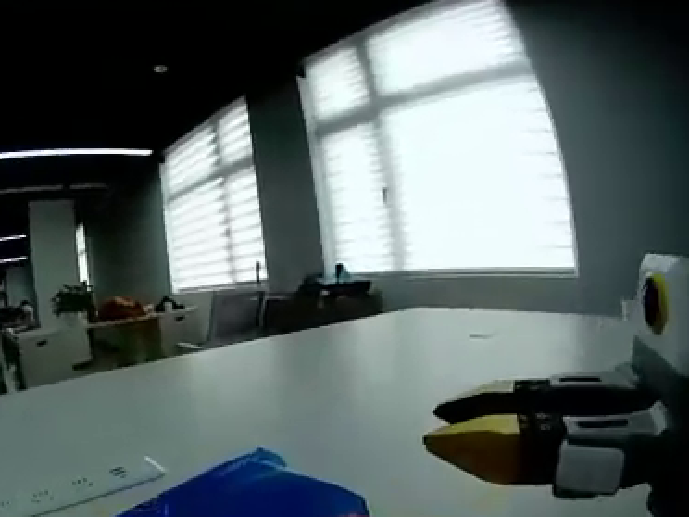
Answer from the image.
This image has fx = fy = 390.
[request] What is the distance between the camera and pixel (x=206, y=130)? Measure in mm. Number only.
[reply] 3914
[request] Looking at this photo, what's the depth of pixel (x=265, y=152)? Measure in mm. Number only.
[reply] 3298
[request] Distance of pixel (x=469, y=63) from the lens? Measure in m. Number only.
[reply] 2.203
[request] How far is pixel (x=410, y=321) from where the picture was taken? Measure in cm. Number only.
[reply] 136.6
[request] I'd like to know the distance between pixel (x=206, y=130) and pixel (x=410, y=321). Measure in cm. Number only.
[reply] 343.7
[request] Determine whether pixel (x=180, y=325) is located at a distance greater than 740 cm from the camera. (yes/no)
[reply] no
